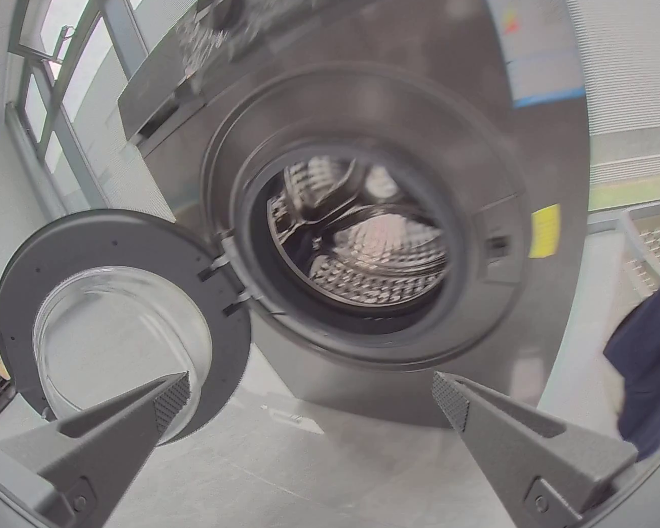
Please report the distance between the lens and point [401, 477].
about 460 mm
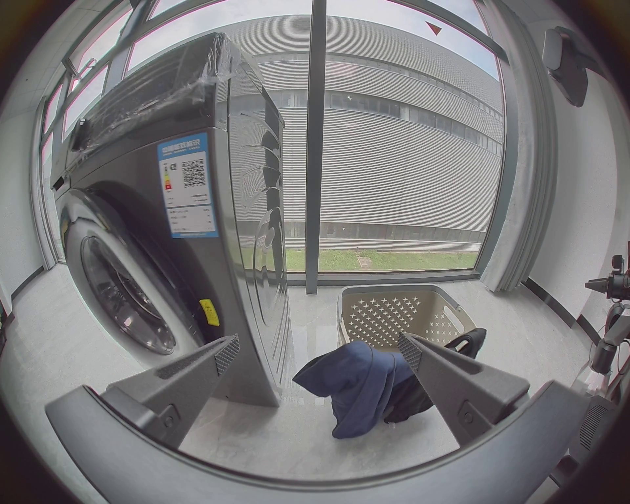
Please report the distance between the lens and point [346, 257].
about 1089 mm
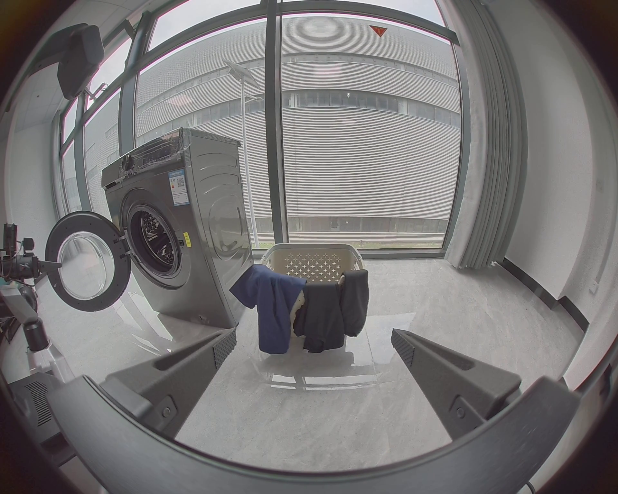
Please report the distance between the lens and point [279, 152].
about 994 mm
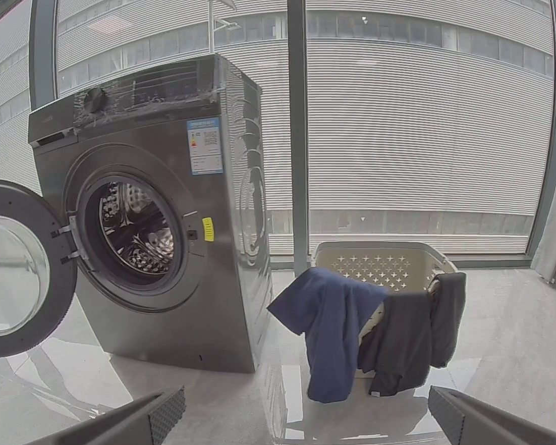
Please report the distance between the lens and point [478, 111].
about 1076 mm
